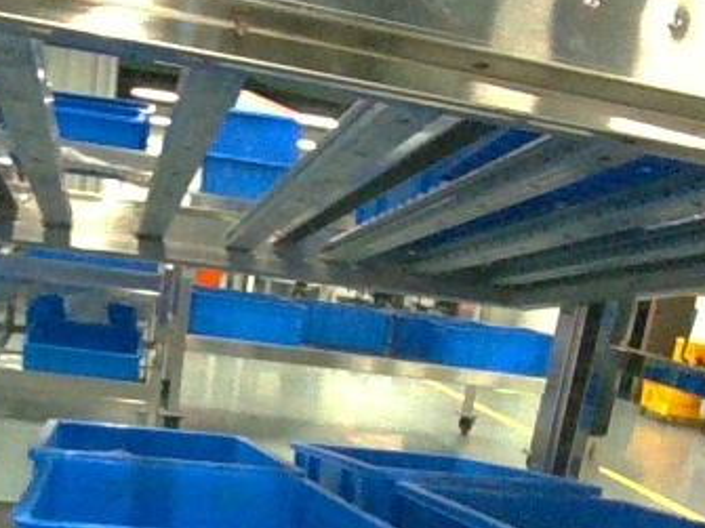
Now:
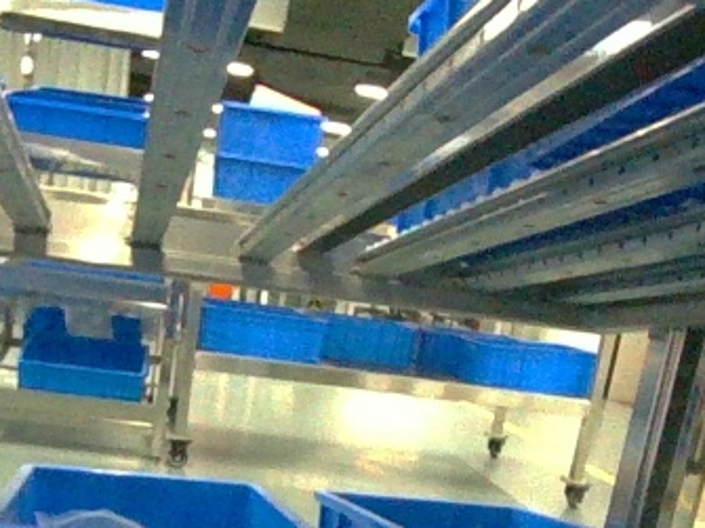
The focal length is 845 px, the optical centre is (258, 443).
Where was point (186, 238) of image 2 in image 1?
[183, 232]
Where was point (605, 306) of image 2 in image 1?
[527, 286]
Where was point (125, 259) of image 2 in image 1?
[133, 249]
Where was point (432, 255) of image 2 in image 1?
[378, 244]
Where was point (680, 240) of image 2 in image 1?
[553, 232]
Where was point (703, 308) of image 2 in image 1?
[595, 285]
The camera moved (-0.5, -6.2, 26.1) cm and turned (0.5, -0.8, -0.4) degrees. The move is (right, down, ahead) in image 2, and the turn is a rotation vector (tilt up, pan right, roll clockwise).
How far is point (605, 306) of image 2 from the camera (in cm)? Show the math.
In image 1: (527, 286)
Lens distortion: small
Corrected for the turn = (527, 286) rotated by (-0.5, 0.8, 0.4) degrees = (541, 295)
Shift in x = 541 - 605 = -64 px
Pixels from centre = 541 - 258 = 283 px
Depth = (focal length · move right - pixels from centre · move ahead) / shift = (845 · (-0.5) - 283 · 26.1) / (-64) = (-422.5 - 7386.3) / (-64) = -7808.8 / (-64) = 122.0 cm
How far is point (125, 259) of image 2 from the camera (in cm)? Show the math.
In image 1: (133, 249)
Lens distortion: small
Corrected for the turn = (133, 249) rotated by (-0.5, 0.8, 0.4) degrees = (147, 256)
Shift in x = 147 - 125 = 22 px
Pixels from centre = 147 - 258 = -111 px
Depth = (focal length · move right - pixels from centre · move ahead) / shift = (845 · (-0.5) - (-111) · 26.1) / 22 = (-422.5 - (-2897.1)) / 22 = 2474.6 / 22 = 112.5 cm
